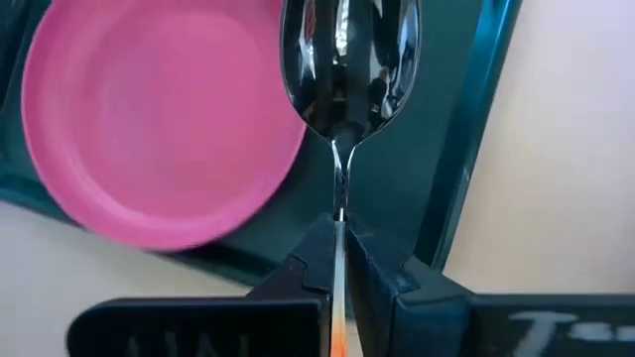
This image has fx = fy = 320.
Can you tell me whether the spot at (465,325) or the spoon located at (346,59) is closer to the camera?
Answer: spot at (465,325)
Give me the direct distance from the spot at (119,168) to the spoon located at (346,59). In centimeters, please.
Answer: 28.8
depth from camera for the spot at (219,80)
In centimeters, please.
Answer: 29.3
